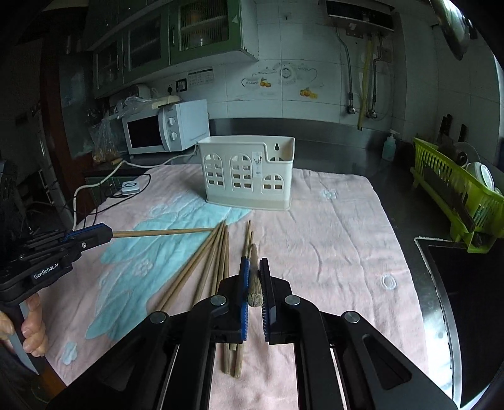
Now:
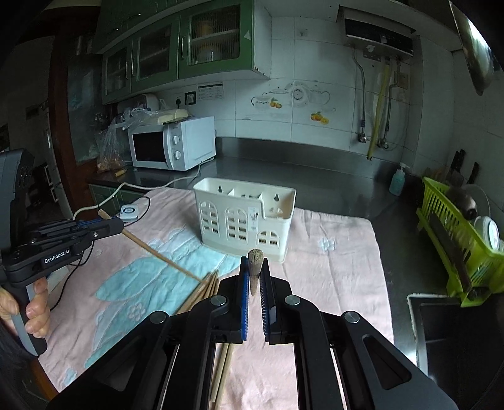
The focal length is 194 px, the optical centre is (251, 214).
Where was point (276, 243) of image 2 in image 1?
[281, 187]
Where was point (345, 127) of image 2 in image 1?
[334, 101]
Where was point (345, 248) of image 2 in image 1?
[346, 197]
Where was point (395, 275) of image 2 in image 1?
[398, 220]
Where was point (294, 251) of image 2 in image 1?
[298, 200]
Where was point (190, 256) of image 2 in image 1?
[196, 212]
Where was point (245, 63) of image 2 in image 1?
[235, 44]
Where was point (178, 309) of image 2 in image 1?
[188, 260]
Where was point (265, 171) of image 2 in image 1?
hidden
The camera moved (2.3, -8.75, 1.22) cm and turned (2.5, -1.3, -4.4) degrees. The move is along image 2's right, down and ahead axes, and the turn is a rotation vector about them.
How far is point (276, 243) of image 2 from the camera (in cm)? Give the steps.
Same point in image 1: (281, 187)
Lens distortion: small
Without the rotation = (281, 187) rotated by (-2.5, 1.3, 4.4) degrees = (287, 198)
Parallax in y = 198 - 243 = -45 px
Pixels from centre = 198 - 214 = -16 px
Depth = (focal length * move down - pixels from centre * move ahead) / parallax = (194 * (-8.75) - (-16) * 1.22) / (-45) = (-1697.5 - (-19.52)) / (-45) = -1677.98 / (-45) = 37.3 cm
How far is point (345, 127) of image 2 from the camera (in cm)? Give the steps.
Same point in image 1: (334, 101)
Lens distortion: too large to triangulate
Depth by eye ≈ 87.2 cm
